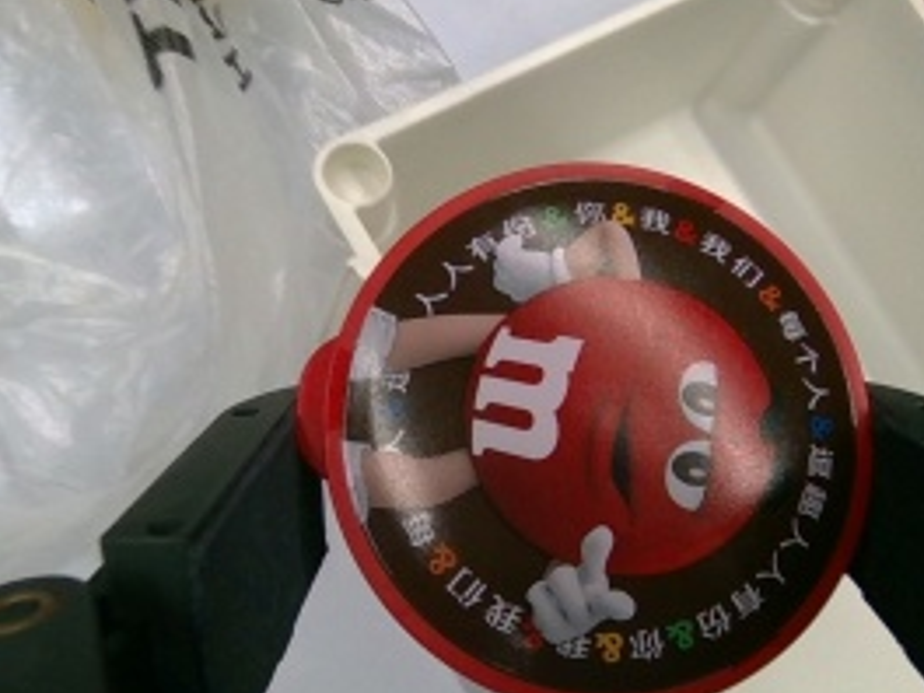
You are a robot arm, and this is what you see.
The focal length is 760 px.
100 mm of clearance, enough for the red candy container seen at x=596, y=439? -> yes
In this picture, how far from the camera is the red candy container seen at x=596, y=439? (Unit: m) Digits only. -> 0.084
